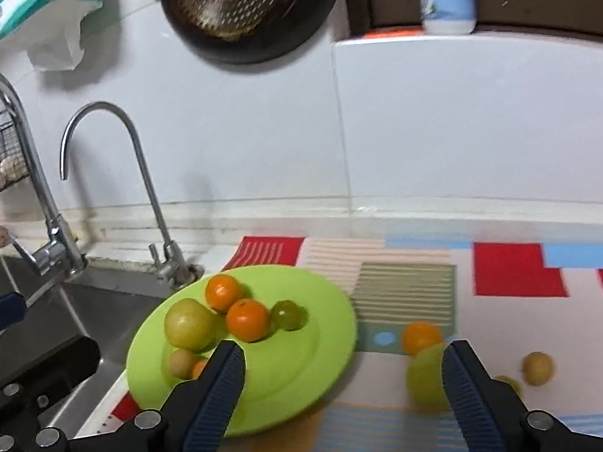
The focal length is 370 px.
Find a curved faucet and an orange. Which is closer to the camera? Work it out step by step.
Curved faucet: pixel (61, 251), depth: about 49.9 cm
Orange: pixel (248, 321), depth: about 32.0 cm
Depths: 32.0 < 49.9
Answer: orange
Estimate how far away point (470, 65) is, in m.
0.340
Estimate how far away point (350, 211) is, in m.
0.461
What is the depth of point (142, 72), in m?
0.423
